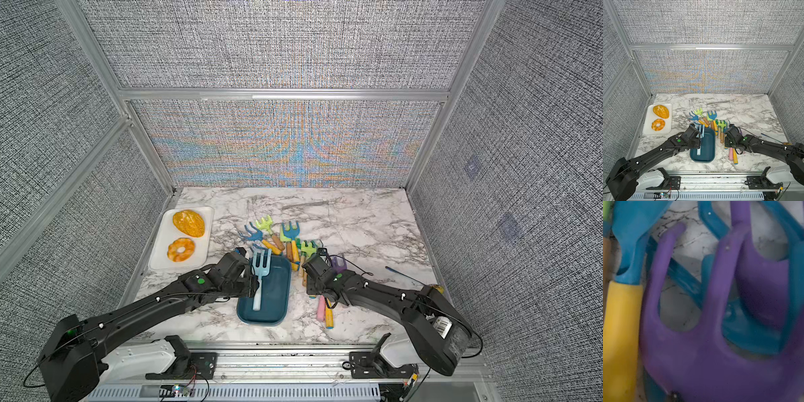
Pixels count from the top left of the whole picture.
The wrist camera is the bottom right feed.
Operator: Am I right that the spot at pixel (737, 220) is closer to the camera than the spot at pixel (632, 358), or not? Return JSON.
Robot: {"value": false}
Operator: Please report the distance between the lens and the spot at pixel (765, 331). (Unit: cm) A rough figure will do. Return JSON.
Robot: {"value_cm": 13}
Operator: Give me the depth of the spot at pixel (617, 234). (Unit: cm) A rough figure will do. Return JSON.
Robot: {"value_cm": 10}
